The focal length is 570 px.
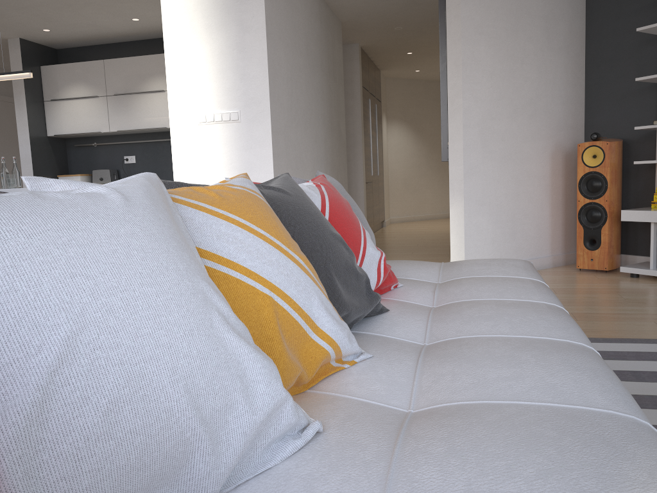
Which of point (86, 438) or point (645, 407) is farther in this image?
point (645, 407)

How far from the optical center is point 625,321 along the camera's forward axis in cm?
302

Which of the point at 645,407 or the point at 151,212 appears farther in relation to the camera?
the point at 645,407

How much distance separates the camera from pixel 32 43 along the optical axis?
253 inches

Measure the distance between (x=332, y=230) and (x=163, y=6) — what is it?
3.15 m

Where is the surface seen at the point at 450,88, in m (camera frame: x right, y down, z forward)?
(0.90, -1.17, 4.21)

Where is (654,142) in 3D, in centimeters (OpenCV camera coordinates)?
(251, -80, 439)

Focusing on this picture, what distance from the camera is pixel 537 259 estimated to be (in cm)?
467

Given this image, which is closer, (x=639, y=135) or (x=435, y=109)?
(x=639, y=135)

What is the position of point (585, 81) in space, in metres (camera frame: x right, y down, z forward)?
(2.18, -1.40, 4.83)

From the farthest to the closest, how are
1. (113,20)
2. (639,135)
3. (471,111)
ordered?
1. (113,20)
2. (639,135)
3. (471,111)

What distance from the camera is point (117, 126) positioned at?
6.40 meters

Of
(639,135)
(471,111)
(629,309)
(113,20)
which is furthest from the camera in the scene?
(113,20)

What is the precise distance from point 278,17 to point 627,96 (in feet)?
9.25

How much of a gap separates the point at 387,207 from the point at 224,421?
9.02 m

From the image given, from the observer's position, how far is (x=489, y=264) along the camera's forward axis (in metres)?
2.36

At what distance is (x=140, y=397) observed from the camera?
23.5 inches

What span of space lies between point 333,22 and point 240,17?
2220 mm

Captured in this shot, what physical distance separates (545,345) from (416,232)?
23.2 feet

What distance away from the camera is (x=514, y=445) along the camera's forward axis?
0.78 metres

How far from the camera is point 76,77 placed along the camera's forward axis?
6.44 metres

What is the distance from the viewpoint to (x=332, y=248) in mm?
1407

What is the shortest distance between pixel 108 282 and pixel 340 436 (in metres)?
0.41
